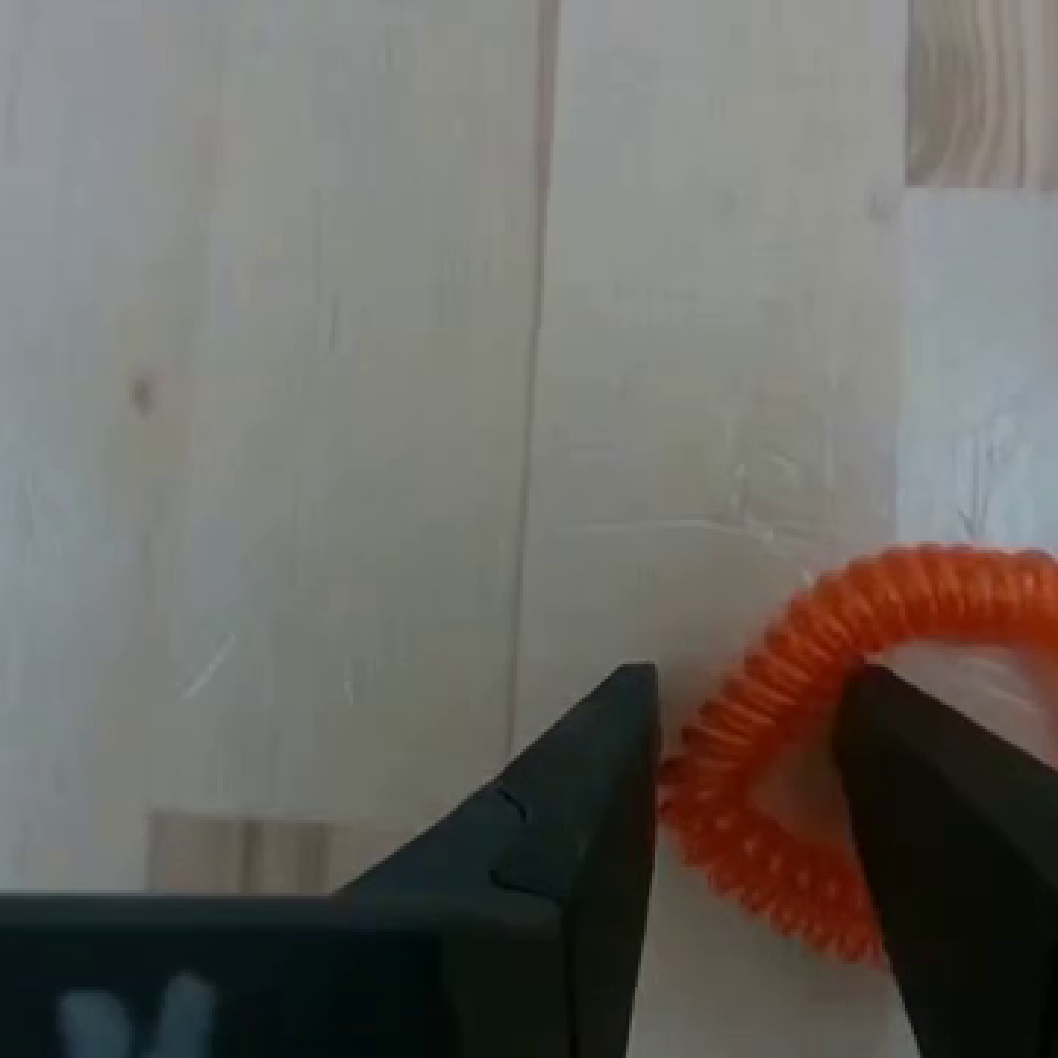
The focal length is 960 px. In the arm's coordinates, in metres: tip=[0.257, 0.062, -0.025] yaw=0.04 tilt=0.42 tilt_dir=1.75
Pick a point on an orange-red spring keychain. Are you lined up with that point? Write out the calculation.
Orange-red spring keychain: at (1000, 595)
Going straight down, the gripper lands at: (755, 697)
Offset right in the picture ≈ 0.023 m
Offset up in the picture ≈ 0.012 m
Picture right, in the arm's axes = (cos(yaw), sin(yaw)) = (cos(0.04), sin(0.04)) = (0.999, 0.040)
Picture up, in the arm's axes = (-sin(yaw), cos(yaw)) = (-0.040, 0.999)
Move = offset right × picture right + offset up × picture up = 0.023 × (0.999, 0.040) + 0.012 × (-0.040, 0.999) = (0.022, 0.013) m
Target = tip + move = (0.257, 0.062) + (0.022, 0.013) = (0.279, 0.075) m
Length of the move = √(0.022² + 0.013²) = 0.026 m
Lined up (within 0.02 m)? 0.026 ≥ 0.02, so no
